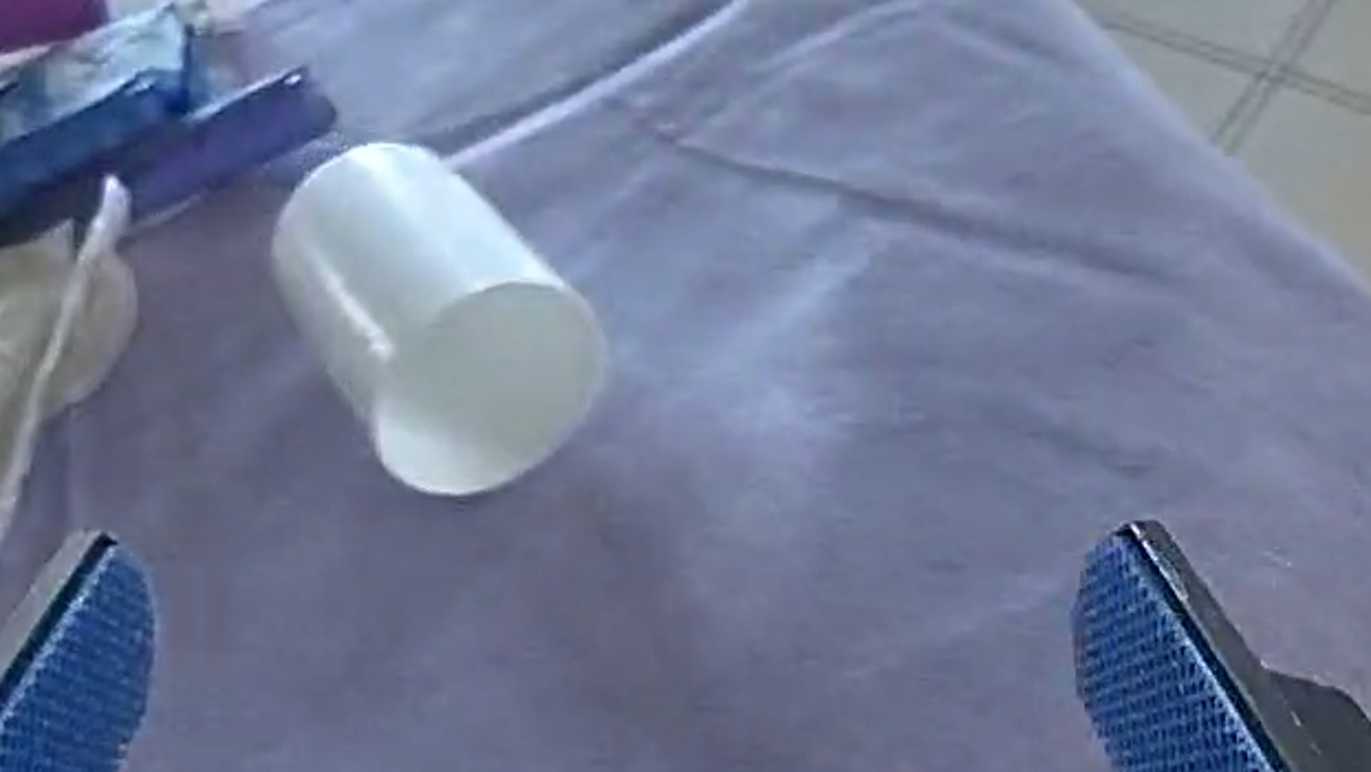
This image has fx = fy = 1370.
(1) Does the white paper cup measure less than 2cm from side to side?
[A] Yes
[B] No
Solution: [B]
(2) Let me know the length of the white paper cup.
[A] 11.0cm
[B] 6.4cm
Solution: [B]
